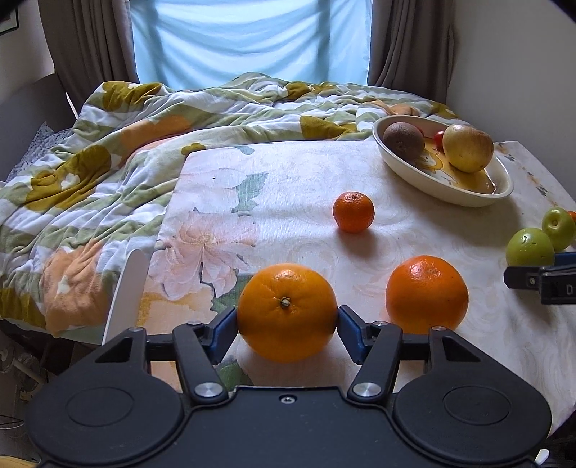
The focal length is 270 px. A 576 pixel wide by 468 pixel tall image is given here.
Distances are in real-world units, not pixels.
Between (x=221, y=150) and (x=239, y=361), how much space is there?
271 millimetres

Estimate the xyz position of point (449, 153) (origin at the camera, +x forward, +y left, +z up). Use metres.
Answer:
(0.280, -0.206, 0.125)

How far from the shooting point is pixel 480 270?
197mm

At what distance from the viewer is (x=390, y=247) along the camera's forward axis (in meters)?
0.22

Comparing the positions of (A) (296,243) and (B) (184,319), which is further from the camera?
(A) (296,243)

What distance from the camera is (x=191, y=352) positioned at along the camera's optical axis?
80 mm

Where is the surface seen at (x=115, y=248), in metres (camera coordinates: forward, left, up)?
(0.459, 0.346, 0.006)

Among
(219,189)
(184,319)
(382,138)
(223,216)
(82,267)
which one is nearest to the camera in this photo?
(184,319)

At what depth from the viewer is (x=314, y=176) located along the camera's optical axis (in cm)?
28.3

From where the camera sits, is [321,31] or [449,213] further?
[321,31]

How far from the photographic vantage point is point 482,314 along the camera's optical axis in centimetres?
17.0

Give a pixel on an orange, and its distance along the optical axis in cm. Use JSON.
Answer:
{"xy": [288, 311], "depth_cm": 12.5}

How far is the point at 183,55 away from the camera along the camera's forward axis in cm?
108.6

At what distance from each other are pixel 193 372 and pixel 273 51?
1553mm

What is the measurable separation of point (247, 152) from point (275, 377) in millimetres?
268

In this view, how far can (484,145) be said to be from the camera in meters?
0.24

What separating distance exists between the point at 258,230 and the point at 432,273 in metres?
0.14

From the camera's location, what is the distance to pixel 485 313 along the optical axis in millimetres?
170
